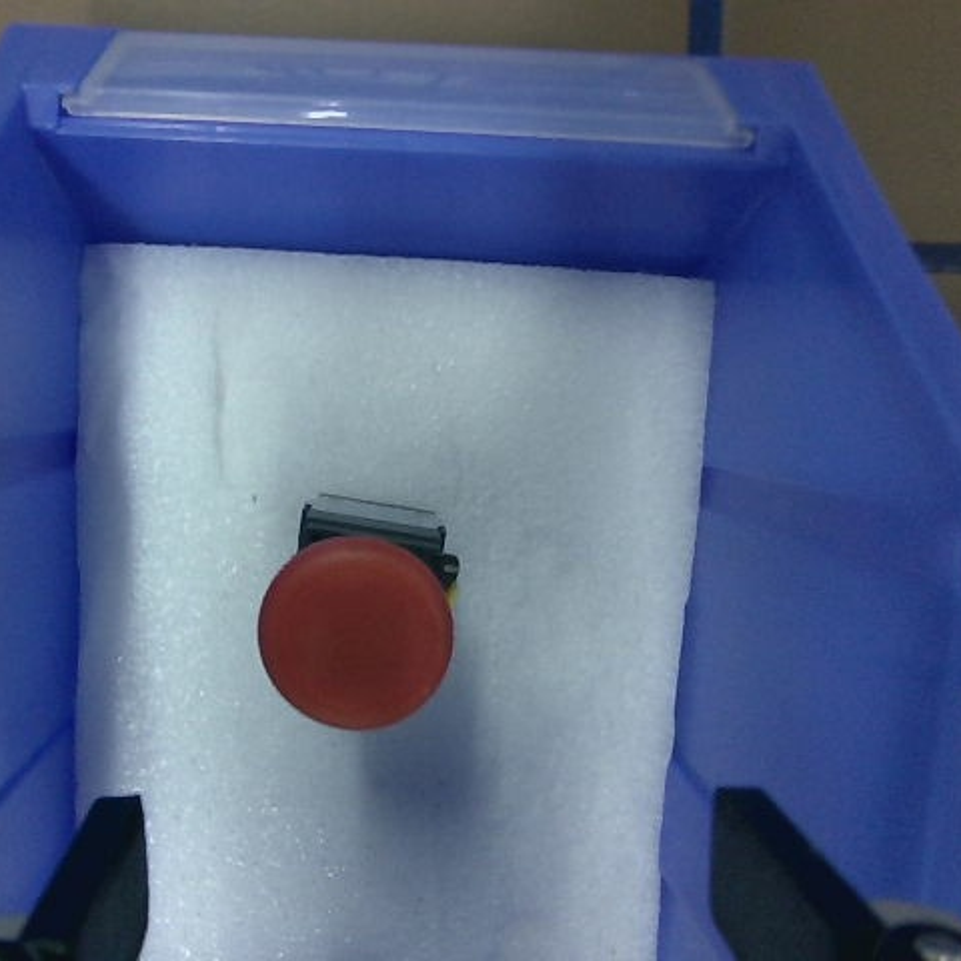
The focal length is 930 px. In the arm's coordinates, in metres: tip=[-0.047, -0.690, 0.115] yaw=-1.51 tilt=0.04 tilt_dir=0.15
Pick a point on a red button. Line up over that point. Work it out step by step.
Red button: at (355, 615)
Going straight down, the gripper lands at: (399, 666)
Offset right in the picture ≈ -0.011 m
Offset up in the picture ≈ 0.032 m
Picture right, in the arm's axes = (cos(yaw), sin(yaw)) = (cos(-1.51), sin(-1.51)) = (0.061, -0.998)
Picture up, in the arm's axes = (-sin(yaw), cos(yaw)) = (0.998, 0.061)
Move = offset right * picture right + offset up * picture up = -0.011 * (0.061, -0.998) + 0.032 * (0.998, 0.061) = (0.031, 0.013) m
Goal = tip + move = (-0.047, -0.690) + (0.031, 0.013) = (-0.016, -0.677) m
Length of the move = sqrt(0.031^2 + 0.013^2) = 0.034 m
Lined up already (within 0.02 m)? 0.034 >= 0.02, so no
